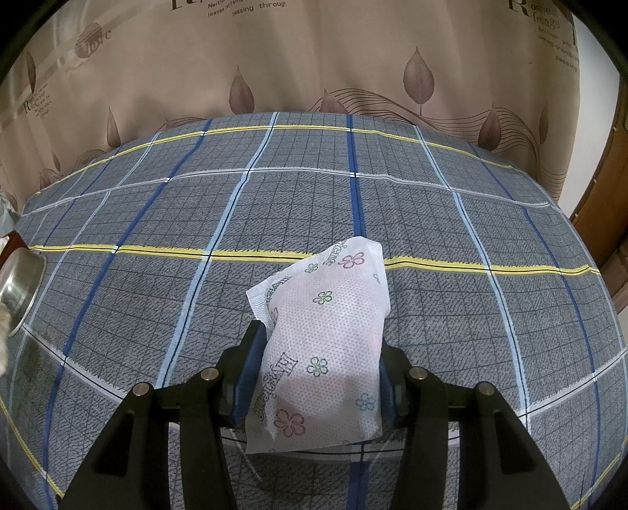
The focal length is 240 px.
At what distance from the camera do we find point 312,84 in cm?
27.1

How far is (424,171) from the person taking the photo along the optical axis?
228 mm

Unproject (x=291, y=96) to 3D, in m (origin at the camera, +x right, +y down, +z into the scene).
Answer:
(-0.031, -0.243, 0.284)

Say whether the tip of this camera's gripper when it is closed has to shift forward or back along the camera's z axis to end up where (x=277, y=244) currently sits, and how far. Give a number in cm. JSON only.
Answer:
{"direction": "forward", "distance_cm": 3.0}

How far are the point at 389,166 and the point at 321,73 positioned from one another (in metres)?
0.18

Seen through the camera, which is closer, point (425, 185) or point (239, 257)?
point (239, 257)

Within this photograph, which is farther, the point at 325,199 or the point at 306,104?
the point at 306,104

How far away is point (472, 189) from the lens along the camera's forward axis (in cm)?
21.5

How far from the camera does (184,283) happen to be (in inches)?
5.53

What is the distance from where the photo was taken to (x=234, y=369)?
0.259 ft

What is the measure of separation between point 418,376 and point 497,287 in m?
0.11

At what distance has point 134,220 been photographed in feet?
0.61

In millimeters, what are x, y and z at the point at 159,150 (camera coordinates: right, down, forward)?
(-228, -172, 276)

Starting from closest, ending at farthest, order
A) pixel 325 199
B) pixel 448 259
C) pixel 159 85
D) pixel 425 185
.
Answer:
pixel 448 259 < pixel 325 199 < pixel 425 185 < pixel 159 85

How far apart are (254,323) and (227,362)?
0.090 ft

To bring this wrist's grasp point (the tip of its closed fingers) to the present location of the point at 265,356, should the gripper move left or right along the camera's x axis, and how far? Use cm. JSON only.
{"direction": "left", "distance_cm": 2.1}

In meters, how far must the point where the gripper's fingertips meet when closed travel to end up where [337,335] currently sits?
0.04

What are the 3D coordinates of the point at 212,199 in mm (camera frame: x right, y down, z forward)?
(-89, -59, 195)

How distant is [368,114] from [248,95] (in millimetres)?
182

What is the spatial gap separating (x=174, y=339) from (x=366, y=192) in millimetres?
182

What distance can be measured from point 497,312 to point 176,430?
20.0 cm

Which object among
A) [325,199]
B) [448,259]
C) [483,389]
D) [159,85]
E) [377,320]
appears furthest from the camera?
[159,85]

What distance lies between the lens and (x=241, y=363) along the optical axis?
3.27 inches

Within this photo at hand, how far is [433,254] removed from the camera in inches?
6.09

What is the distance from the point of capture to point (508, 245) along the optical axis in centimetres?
16.2

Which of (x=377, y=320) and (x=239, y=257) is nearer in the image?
(x=377, y=320)

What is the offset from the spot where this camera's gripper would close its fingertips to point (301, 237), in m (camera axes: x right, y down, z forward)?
(-0.009, -0.056, 0.034)
